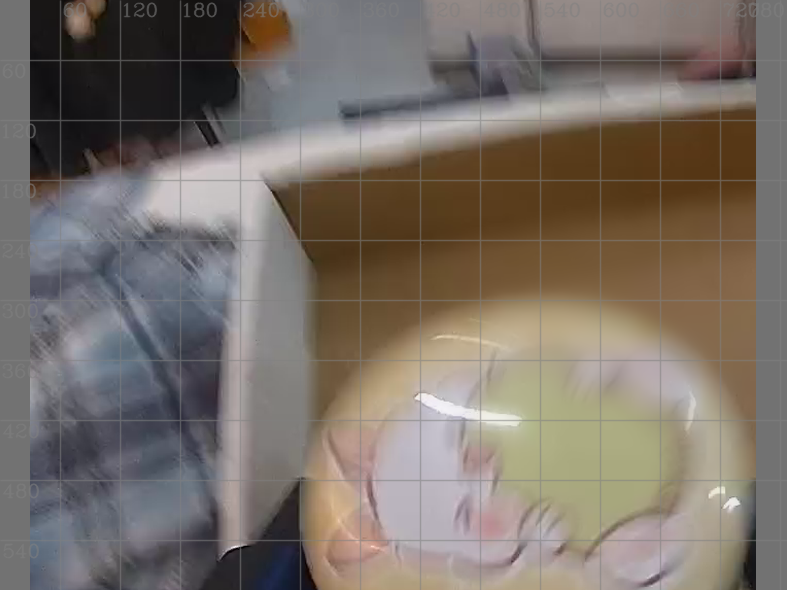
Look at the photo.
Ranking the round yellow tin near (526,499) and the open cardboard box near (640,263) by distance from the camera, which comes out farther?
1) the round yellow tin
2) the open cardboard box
2
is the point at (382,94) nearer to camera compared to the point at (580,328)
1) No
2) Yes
1
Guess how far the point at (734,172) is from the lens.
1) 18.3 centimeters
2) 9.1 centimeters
1
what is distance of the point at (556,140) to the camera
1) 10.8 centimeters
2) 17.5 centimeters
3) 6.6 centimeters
2
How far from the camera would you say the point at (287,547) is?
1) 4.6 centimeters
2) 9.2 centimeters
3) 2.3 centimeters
2
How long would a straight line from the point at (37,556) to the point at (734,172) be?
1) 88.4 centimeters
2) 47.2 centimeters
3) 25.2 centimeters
3
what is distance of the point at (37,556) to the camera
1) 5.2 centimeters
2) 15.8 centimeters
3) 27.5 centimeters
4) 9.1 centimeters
2
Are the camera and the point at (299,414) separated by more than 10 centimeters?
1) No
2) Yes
2
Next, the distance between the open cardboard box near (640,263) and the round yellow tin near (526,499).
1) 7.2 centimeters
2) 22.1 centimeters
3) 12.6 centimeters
3
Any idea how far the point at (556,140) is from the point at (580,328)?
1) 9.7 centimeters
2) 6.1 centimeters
1
